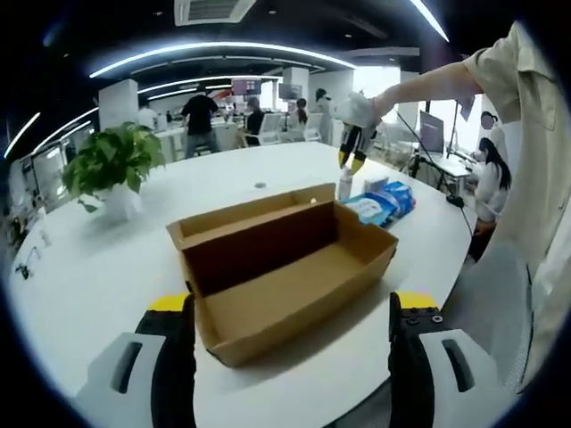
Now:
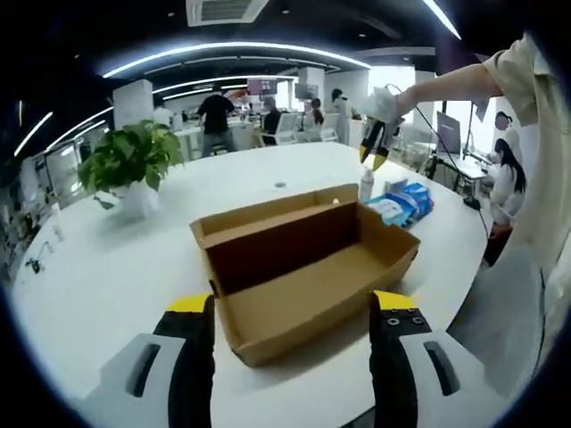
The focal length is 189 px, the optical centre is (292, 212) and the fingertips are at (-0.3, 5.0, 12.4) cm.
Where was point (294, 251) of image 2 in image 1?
[272, 251]
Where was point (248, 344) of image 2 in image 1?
[223, 344]
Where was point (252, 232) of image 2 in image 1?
[229, 233]
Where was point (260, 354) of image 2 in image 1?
[237, 354]
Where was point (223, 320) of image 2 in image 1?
[198, 320]
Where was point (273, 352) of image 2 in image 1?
[249, 352]
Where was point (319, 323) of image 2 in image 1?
[294, 322]
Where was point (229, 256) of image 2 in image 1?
[206, 257]
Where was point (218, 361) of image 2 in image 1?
[199, 360]
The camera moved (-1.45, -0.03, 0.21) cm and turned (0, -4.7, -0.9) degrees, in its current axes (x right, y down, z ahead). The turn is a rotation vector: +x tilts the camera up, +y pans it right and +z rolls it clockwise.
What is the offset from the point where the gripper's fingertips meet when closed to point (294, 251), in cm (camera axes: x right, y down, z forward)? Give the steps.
Match in image 1: (272, 251)
Lens distortion: small
Corrected for the turn = (272, 251) rotated by (0, 4.7, 0.9) degrees = (287, 251)
Disparity in x = 287 − 294 = -7 px, too small to triangulate
Estimated depth ≈ 32.2 cm
Right of the camera ≈ 0.4 cm
Down from the camera ≈ 6.9 cm
From the fingertips = (right, down, depth) − fingertips = (0.4, 6.9, 32.2) − (-0.3, 5.0, 12.4) = (0.7, 1.9, 19.8) cm
Between the fingers? no
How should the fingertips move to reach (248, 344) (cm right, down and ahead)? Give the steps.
Match in image 1: (223, 344)
Lens distortion: too large to triangulate
Estimated depth ≈ 13.1 cm
Right of the camera ≈ -3.8 cm
Down from the camera ≈ 11.5 cm
From the fingertips = (right, down, depth) − fingertips = (-3.8, 11.5, 13.1) − (-0.3, 5.0, 12.4) = (-3.5, 6.5, 0.7) cm
Between the fingers? no
